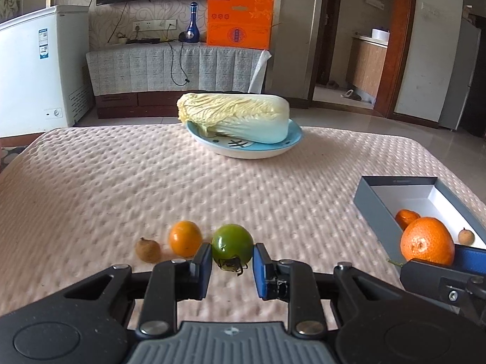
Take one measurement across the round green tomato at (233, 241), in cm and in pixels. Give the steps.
Actual size ≈ 2.9 cm
Edges: (224, 270), (239, 225)
Size in pixels = √((239 − 224)² + (270 − 225)²) = 47 px
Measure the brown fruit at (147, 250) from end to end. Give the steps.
Actual size ≈ 2.7 cm
Edges: (134, 247), (162, 254)
Size in pixels = √((162 − 134)² + (254 − 247)²) = 29 px
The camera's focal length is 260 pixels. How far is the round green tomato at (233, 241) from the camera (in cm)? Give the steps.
Distance = focal length × actual size ÷ size in pixels = 260 × 2.9 ÷ 47 = 16.0 cm
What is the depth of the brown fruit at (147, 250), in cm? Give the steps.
Distance = focal length × actual size ÷ size in pixels = 260 × 2.7 ÷ 29 = 24.2 cm
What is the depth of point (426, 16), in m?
1.66
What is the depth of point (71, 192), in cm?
31.4
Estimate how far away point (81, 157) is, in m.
0.39
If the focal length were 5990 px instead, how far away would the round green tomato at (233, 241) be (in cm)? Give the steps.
Distance = focal length × actual size ÷ size in pixels = 5990 × 2.9 ÷ 47 = 369.6 cm
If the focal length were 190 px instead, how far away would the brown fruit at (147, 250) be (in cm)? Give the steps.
Distance = focal length × actual size ÷ size in pixels = 190 × 2.7 ÷ 29 = 17.7 cm
